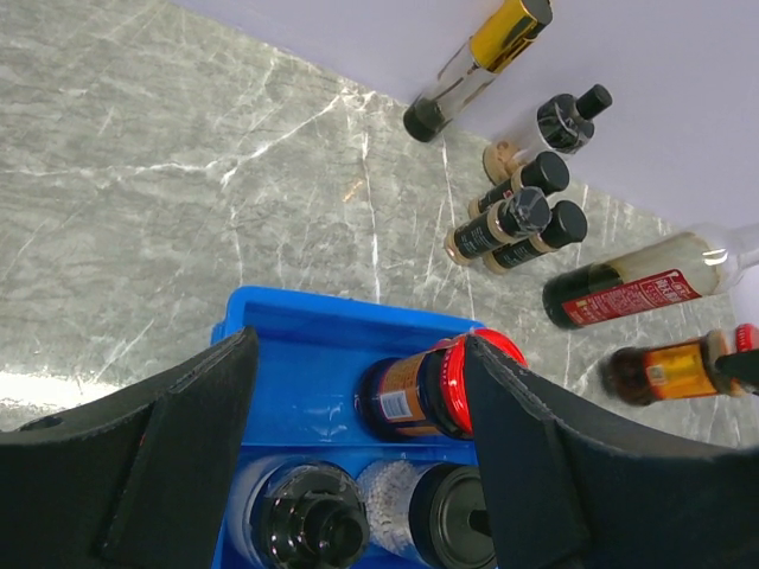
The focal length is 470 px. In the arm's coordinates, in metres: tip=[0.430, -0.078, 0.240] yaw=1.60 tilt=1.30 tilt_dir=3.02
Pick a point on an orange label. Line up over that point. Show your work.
Orange label: at (676, 372)
Going straight down, the gripper lands at: (221, 410)
Error right in the image ≈ 0.425 m
Error up in the image ≈ 0.057 m
Image right, in the arm's axes = (cos(yaw), sin(yaw)) = (cos(1.60), sin(1.60)) = (-0.029, 1.000)
Image up, in the arm's axes = (-sin(yaw), cos(yaw)) = (-1.000, -0.029)
Move = error right × image right + error up × image up = 0.425 × (-0.029, 1.000) + 0.057 × (-1.000, -0.029) = (-0.069, 0.423) m
Goal = tip + move = (0.430, -0.078) + (-0.069, 0.423) = (0.361, 0.345) m
Length of the move = √((-0.069)² + 0.423²) = 0.429 m
Lined up to begin with (within 0.02 m)? 0.429 ≥ 0.02, so no
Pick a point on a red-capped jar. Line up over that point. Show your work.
Red-capped jar: at (412, 396)
Going straight down, the gripper lands at: (221, 410)
Error right in the image ≈ 0.101 m
Error up in the image ≈ 0.006 m
Image right, in the arm's axes = (cos(yaw), sin(yaw)) = (cos(1.60), sin(1.60)) = (-0.029, 1.000)
Image up, in the arm's axes = (-sin(yaw), cos(yaw)) = (-1.000, -0.029)
Move = error right × image right + error up × image up = 0.101 × (-0.029, 1.000) + 0.006 × (-1.000, -0.029) = (-0.009, 0.101) m
Goal = tip + move = (0.430, -0.078) + (-0.009, 0.101) = (0.421, 0.023) m
Length of the move = √((-0.009)² + 0.101²) = 0.101 m
Lined up to begin with (within 0.02 m)? 0.101 ≥ 0.02, so no
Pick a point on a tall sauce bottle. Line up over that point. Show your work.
Tall sauce bottle: at (700, 261)
Going straight down, the gripper lands at: (221, 410)
Error right in the image ≈ 0.338 m
Error up in the image ≈ 0.126 m
Image right, in the arm's axes = (cos(yaw), sin(yaw)) = (cos(1.60), sin(1.60)) = (-0.029, 1.000)
Image up, in the arm's axes = (-sin(yaw), cos(yaw)) = (-1.000, -0.029)
Move = error right × image right + error up × image up = 0.338 × (-0.029, 1.000) + 0.126 × (-1.000, -0.029) = (-0.136, 0.334) m
Goal = tip + move = (0.430, -0.078) + (-0.136, 0.334) = (0.294, 0.256) m
Length of the move = √((-0.136)² + 0.334²) = 0.361 m
Lined up to begin with (within 0.02 m)? 0.361 ≥ 0.02, so no
